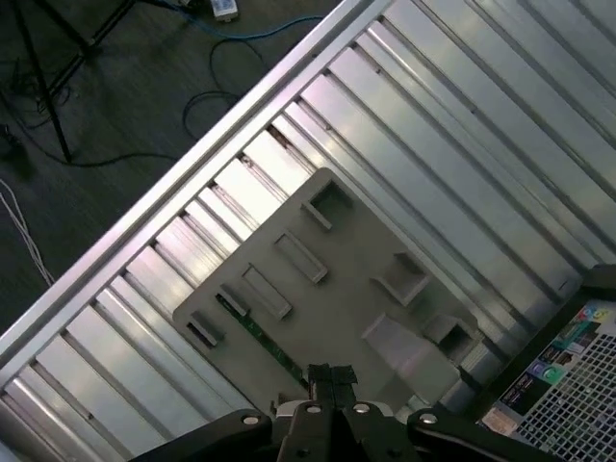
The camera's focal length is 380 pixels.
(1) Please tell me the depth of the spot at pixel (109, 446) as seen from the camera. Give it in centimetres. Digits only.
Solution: 35.6
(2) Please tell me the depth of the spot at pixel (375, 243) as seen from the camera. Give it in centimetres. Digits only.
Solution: 36.5
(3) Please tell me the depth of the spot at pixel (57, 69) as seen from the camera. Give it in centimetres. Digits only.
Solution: 117.3
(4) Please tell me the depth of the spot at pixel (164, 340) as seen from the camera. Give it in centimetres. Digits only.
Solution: 36.3
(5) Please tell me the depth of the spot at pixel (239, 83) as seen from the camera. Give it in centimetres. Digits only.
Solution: 122.0
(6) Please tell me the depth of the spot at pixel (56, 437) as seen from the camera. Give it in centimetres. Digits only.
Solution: 35.5
